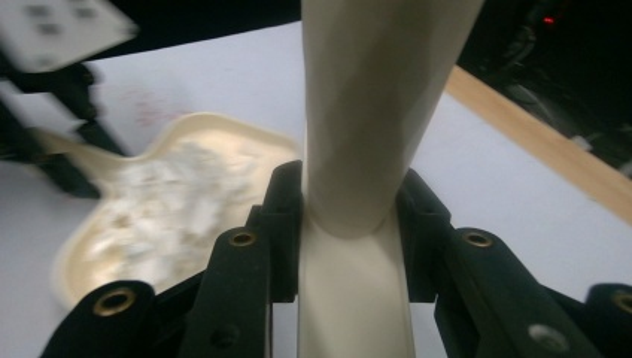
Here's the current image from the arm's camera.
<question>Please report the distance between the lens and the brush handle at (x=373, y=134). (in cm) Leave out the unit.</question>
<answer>6.1</answer>
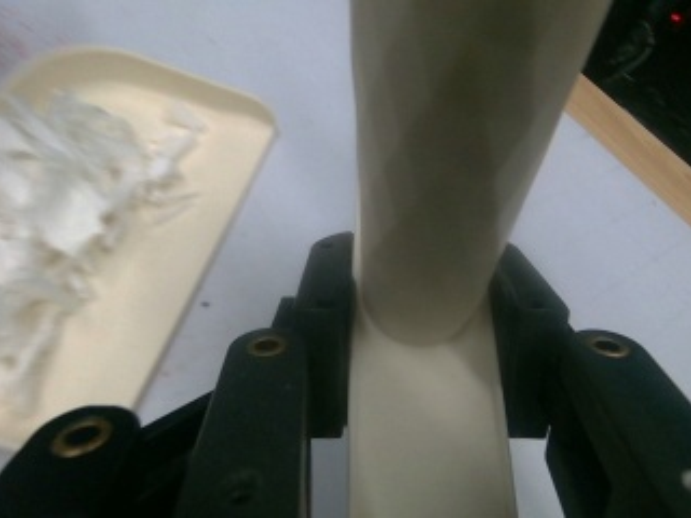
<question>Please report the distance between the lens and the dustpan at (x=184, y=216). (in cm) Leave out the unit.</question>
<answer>20.3</answer>
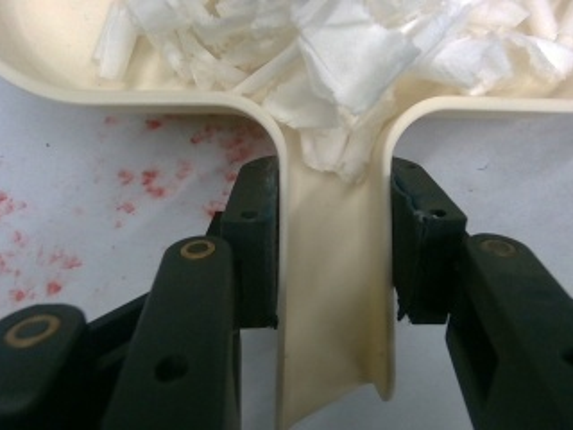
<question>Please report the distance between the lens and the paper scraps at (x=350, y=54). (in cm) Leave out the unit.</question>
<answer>7.6</answer>
